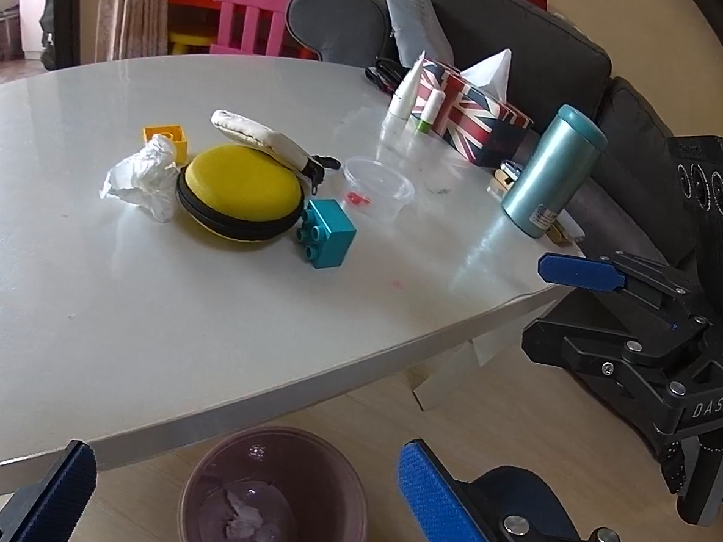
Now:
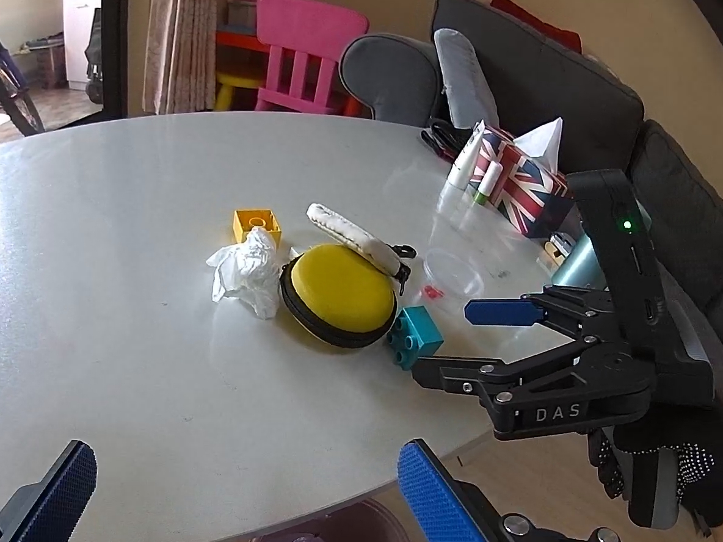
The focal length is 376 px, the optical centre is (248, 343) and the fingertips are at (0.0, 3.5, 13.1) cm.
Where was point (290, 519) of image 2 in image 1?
[185, 417]
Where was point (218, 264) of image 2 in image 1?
[114, 170]
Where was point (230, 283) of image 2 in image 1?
[124, 185]
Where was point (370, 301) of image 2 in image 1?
[270, 192]
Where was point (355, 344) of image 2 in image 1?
[256, 236]
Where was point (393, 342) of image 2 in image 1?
[303, 238]
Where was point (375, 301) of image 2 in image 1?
[278, 193]
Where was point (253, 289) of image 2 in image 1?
[150, 192]
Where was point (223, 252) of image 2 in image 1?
[125, 163]
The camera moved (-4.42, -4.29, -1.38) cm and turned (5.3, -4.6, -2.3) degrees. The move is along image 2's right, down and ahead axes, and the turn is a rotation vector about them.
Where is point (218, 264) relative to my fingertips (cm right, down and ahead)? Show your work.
Same point in image 1: (114, 170)
Lens distortion: too large to triangulate
Estimated depth ≈ 25.2 cm
Right of the camera = (x - centre x) · depth / focal length = (218 - 248) · 25.2 / 376 = -2.0 cm
Down from the camera = (y - centre y) · depth / focal length = (264 - 343) · 25.2 / 376 = -5.3 cm
Offset = (right, down, depth) - fingertips = (-2.0, -5.3, 25.2) - (0.0, 3.5, 13.1) = (-2.0, -8.8, 12.1) cm
Between the fingers? no
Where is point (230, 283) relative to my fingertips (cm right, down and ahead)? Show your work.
Same point in image 1: (124, 185)
Lens distortion: too large to triangulate
Estimated depth ≈ 24.0 cm
Right of the camera = (x - centre x) · depth / focal length = (230 - 248) · 24.0 / 376 = -1.1 cm
Down from the camera = (y - centre y) · depth / focal length = (283 - 343) · 24.0 / 376 = -3.8 cm
Offset = (right, down, depth) - fingertips = (-1.1, -3.8, 24.0) - (0.0, 3.5, 13.1) = (-1.1, -7.3, 10.9) cm
Between the fingers? no
